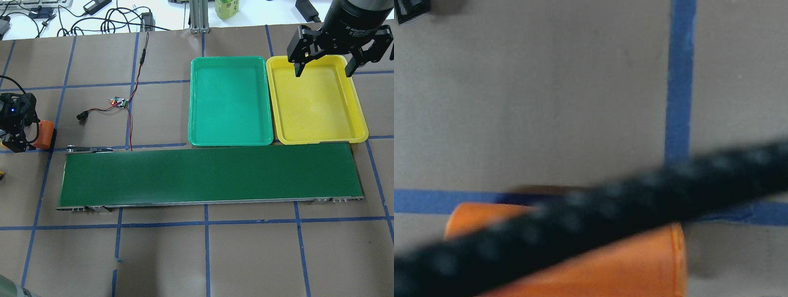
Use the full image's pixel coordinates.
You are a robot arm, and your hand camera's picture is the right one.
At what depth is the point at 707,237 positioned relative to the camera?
194mm

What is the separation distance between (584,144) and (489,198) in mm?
46

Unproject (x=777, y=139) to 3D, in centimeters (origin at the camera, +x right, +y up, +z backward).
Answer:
(7.6, 0.4, -19.0)

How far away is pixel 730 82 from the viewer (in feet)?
0.619

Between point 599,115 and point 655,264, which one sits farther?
point 599,115

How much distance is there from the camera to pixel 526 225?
17.0cm

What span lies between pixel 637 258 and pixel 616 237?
0.046 ft

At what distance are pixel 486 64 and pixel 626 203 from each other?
81mm

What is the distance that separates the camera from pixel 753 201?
192 mm

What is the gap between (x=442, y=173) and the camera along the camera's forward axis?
0.627ft

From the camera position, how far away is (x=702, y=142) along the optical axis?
19.1 cm

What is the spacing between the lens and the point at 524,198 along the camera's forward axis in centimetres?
19.2

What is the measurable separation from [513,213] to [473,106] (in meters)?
0.049

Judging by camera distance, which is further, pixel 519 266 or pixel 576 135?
pixel 576 135

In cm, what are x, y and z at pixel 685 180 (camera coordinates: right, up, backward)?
(3.9, -1.3, -19.2)

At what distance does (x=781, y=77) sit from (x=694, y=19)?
42mm

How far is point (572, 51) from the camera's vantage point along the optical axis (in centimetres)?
18.8

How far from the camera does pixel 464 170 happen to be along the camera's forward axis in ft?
0.627

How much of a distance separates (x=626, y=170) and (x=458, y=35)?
0.089 metres

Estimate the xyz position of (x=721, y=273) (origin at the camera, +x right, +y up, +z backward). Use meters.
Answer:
(0.055, -0.052, -0.195)

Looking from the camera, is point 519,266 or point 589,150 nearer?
point 519,266
